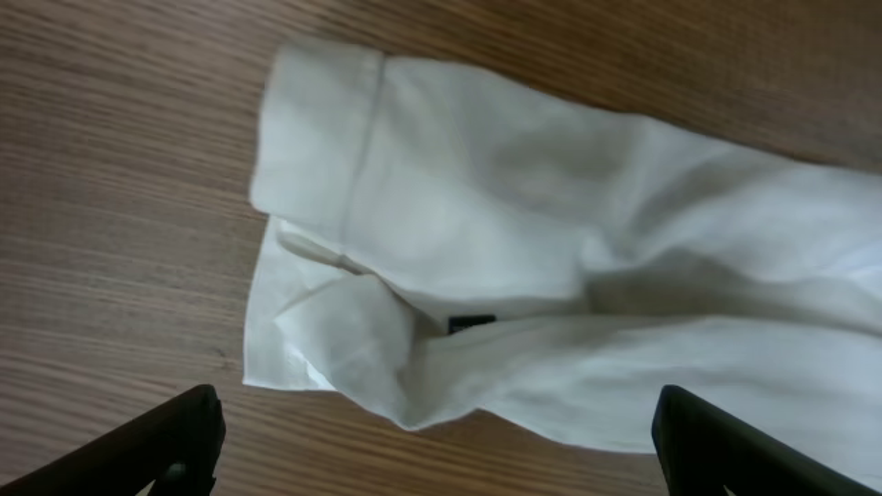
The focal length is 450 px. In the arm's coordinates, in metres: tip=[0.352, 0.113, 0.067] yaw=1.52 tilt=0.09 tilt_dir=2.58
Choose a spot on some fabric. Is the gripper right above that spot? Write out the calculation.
Fabric: at (663, 252)
Going straight down, the gripper lands at: (431, 268)
Offset right in the picture ≈ 0.089 m
Offset up in the picture ≈ 0.004 m
Picture right, in the arm's axes = (cos(yaw), sin(yaw)) = (cos(1.52), sin(1.52)) = (0.051, 0.999)
Picture up, in the arm's axes = (-sin(yaw), cos(yaw)) = (-0.999, 0.051)
Move = offset right * picture right + offset up * picture up = 0.089 * (0.051, 0.999) + 0.004 * (-0.999, 0.051) = (0.001, 0.089) m
Goal = tip + move = (0.352, 0.113) + (0.001, 0.089) = (0.353, 0.202) m
Length of the move = sqrt(0.001^2 + 0.089^2) = 0.089 m
Lined up (within 0.02 m)? 0.089 >= 0.02, so no
